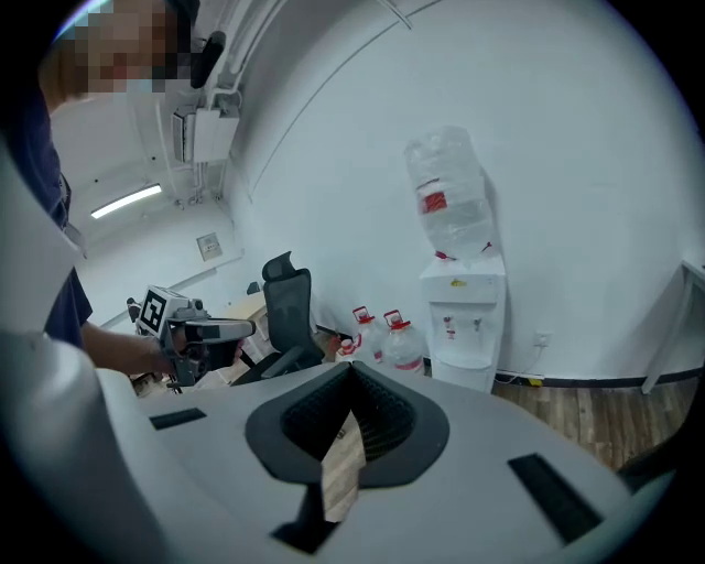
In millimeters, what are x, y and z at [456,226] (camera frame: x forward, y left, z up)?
(471, -336, 180)

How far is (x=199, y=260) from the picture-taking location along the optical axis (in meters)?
2.797

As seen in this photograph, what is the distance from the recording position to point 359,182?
913 mm

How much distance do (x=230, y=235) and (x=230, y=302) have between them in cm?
152.9

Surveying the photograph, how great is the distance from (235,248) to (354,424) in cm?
398.5

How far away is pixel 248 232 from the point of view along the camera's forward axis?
2.600 meters

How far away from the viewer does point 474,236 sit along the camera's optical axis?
47.0 cm

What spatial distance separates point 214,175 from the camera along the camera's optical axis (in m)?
2.252

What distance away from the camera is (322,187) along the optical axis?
1117 millimetres

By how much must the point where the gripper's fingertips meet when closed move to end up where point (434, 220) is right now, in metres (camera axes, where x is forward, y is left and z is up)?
(0.413, -0.290, 0.264)

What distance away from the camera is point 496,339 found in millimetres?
474

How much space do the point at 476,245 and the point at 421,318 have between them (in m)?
0.639

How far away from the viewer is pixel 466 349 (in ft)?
1.922

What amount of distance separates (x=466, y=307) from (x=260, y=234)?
257.3 centimetres

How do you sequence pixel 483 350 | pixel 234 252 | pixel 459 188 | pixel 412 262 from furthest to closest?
pixel 234 252, pixel 412 262, pixel 483 350, pixel 459 188

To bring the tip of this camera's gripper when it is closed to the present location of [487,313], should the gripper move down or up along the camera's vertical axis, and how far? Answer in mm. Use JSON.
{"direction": "down", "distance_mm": 53}

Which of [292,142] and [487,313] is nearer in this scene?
[487,313]

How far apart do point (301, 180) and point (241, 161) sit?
163.3 centimetres

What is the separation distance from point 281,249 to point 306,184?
0.968m

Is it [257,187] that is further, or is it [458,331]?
[257,187]

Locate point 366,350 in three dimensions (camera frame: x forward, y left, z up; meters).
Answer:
(0.909, -0.080, -0.394)

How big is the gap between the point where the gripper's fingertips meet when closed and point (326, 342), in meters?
1.884

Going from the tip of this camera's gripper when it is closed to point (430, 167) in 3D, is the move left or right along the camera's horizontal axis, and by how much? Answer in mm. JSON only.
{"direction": "right", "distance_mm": 258}

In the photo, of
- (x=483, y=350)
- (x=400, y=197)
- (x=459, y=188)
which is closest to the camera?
(x=459, y=188)

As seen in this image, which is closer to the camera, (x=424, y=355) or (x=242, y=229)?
(x=424, y=355)

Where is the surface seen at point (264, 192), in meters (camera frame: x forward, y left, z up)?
(1.688, 1.027, 1.059)

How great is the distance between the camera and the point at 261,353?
115.1 cm
